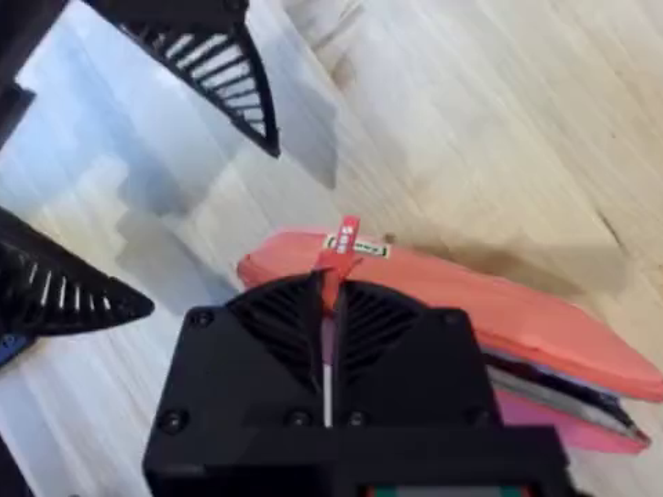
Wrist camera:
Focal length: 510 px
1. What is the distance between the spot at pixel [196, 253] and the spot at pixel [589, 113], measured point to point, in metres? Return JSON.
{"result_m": 0.280}
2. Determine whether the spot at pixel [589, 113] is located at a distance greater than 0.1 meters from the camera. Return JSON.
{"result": true}
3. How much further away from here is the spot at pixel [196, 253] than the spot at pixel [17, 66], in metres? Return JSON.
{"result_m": 0.182}
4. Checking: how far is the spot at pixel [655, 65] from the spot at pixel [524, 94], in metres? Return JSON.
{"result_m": 0.080}
